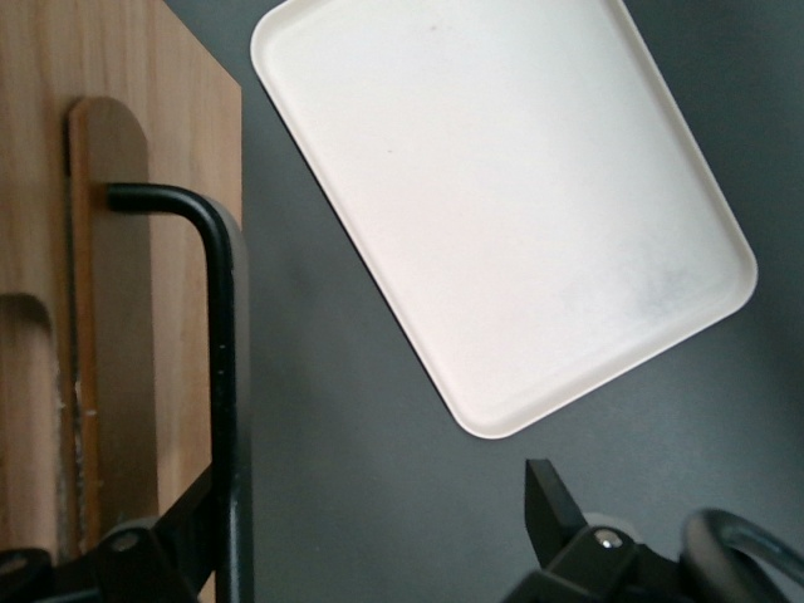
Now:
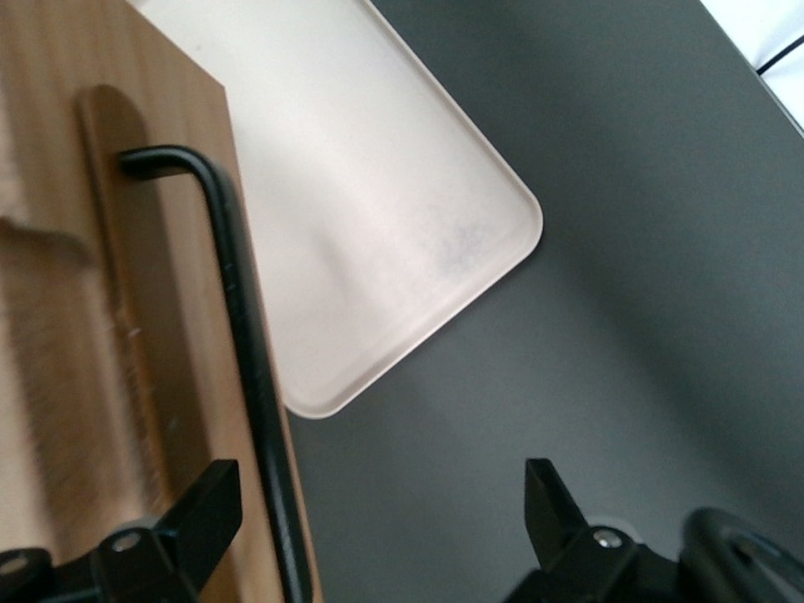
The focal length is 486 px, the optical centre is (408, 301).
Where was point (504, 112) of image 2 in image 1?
[735, 165]
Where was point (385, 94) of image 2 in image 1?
[621, 121]
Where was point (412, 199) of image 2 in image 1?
[626, 232]
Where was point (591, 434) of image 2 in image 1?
[749, 495]
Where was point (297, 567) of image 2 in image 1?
moved
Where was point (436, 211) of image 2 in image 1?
[648, 250]
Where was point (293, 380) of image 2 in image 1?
[463, 395]
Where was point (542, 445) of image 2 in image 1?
[700, 499]
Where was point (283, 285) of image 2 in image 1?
[474, 295]
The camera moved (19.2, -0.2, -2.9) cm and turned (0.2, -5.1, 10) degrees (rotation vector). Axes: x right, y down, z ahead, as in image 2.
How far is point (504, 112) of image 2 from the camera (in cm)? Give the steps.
Same point in image 1: (735, 165)
Lens distortion: small
Corrected for the turn = (735, 165) rotated by (-0.2, 5.1, -10) degrees = (770, 96)
Disparity in x = 770 - 504 = 266 px
Pixels from centre = 770 - 408 = 362 px
Depth = (focal length * move right - pixels from centre * move ahead) / disparity = (486 * 19.2 - 362 * (-2.9)) / 266 = (9331.2 - (-1049.8)) / 266 = 10381 / 266 = 39.0 cm
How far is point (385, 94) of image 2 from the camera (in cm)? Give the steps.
Same point in image 1: (621, 121)
Lens distortion: small
Corrected for the turn = (621, 121) rotated by (-0.2, 5.1, -10) degrees = (638, 76)
Disparity in x = 638 - 385 = 253 px
Pixels from centre = 638 - 408 = 230 px
Depth = (focal length * move right - pixels from centre * move ahead) / disparity = (486 * 19.2 - 230 * (-2.9)) / 253 = (9331.2 - (-667)) / 253 = 9998.2 / 253 = 39.5 cm
